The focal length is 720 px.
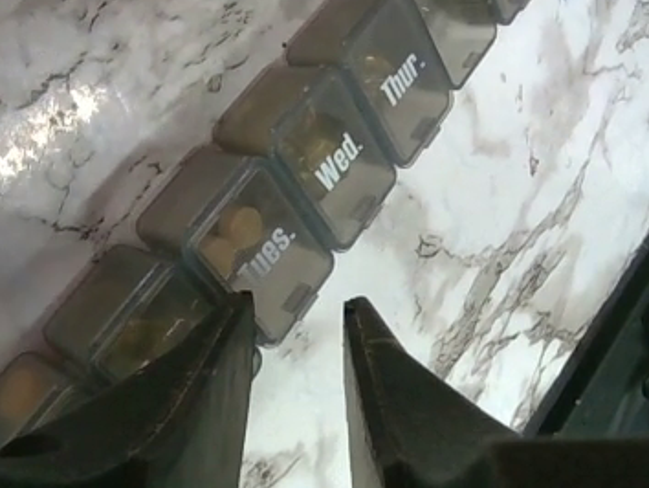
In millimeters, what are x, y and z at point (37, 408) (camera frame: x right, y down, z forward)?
(-56, 32, 139)

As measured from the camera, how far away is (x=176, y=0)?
0.153 m

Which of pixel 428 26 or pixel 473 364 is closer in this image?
pixel 428 26

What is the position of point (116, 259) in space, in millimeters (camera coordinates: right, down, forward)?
(-44, 3, 151)

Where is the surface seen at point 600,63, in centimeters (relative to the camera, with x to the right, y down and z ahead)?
(11.8, -7.7, 30.3)

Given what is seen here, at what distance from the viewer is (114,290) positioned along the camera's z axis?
0.473 feet

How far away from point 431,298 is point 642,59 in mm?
177

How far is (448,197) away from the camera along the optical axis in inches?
9.49

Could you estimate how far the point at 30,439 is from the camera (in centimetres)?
7.8

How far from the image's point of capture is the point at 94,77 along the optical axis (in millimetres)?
144

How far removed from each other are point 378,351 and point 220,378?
25 mm

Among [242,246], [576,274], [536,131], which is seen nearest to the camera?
[242,246]

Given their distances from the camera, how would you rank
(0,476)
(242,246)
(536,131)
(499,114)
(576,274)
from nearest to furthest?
(0,476) → (242,246) → (499,114) → (536,131) → (576,274)

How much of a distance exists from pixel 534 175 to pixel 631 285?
0.452ft

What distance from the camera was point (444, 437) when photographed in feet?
0.258

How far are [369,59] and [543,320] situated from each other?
182 millimetres

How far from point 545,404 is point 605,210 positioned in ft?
0.310

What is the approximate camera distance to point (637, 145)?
0.347m

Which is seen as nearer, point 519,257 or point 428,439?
point 428,439

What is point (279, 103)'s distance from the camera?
15.9 centimetres

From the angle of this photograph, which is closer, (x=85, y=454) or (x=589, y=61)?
(x=85, y=454)

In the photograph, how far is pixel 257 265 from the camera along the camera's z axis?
0.155 metres

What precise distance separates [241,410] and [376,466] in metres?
0.081
